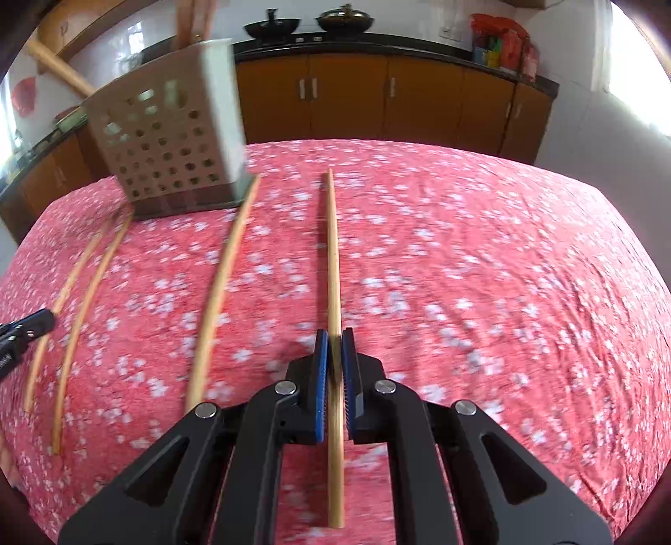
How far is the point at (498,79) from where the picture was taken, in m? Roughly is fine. About 0.89m
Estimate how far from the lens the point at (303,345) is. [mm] About 128mm
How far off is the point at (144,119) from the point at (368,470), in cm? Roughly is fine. About 26cm
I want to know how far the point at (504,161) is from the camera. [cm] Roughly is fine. About 30cm
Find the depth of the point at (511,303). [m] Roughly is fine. About 0.14m
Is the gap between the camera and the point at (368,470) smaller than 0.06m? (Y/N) N
